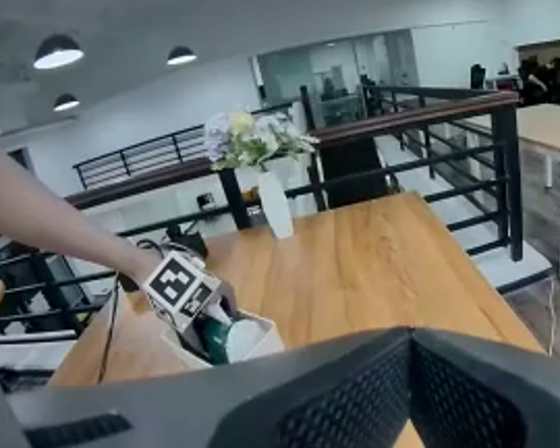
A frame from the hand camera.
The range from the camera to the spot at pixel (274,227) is 100.9 centimeters.
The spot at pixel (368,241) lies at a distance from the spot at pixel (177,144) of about 679.2 centimeters.
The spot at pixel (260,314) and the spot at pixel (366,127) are 80.7 centimeters apart.
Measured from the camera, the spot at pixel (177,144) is 693.7 centimeters away.
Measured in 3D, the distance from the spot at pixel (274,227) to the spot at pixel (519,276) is 123.7 centimeters.
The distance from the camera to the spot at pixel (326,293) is 68.9 centimeters.
